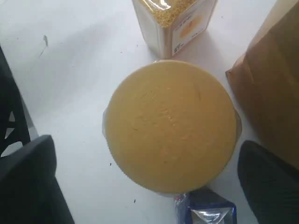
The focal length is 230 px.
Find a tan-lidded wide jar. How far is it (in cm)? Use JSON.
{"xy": [171, 125], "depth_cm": 15.2}
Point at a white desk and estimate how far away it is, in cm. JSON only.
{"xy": [70, 70], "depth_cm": 34.1}
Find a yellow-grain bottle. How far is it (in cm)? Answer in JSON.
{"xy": [174, 21], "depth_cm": 20.9}
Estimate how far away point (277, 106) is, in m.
0.22
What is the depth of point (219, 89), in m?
0.15
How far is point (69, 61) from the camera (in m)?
0.34
